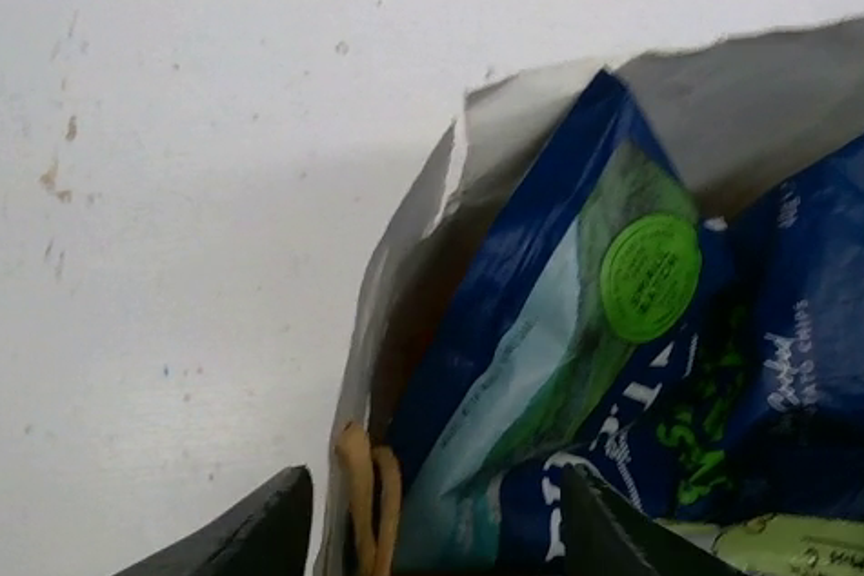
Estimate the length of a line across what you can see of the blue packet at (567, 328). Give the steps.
True size ~ 10.5 cm
Edge pixels: (405, 569), (673, 172)
Size in pixels = sqrt((673 - 405)**2 + (569 - 172)**2) = 479 px
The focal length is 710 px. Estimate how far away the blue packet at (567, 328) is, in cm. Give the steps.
Depth = focal length * true size / size in pixels = 710 * 10.5 / 479 = 15.6 cm
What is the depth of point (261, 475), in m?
0.379
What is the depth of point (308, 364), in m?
0.390
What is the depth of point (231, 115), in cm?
41.3
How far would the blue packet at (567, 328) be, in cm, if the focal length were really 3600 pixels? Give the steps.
Depth = focal length * true size / size in pixels = 3600 * 10.5 / 479 = 78.9 cm
